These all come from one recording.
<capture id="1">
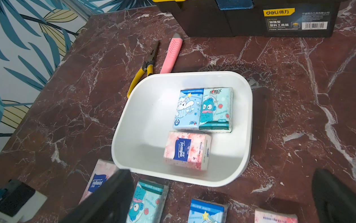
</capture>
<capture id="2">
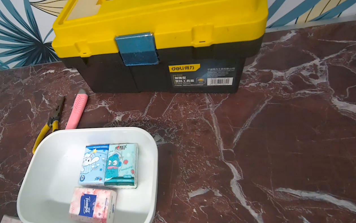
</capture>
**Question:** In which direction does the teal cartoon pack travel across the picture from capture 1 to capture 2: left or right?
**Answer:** left

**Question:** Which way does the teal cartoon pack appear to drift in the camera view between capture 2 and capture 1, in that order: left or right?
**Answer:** right

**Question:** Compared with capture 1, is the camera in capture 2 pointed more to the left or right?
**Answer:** right

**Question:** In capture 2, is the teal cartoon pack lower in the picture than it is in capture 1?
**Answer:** yes

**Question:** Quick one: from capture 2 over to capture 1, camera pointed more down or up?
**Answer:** down

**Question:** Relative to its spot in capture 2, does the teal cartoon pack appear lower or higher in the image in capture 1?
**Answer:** higher

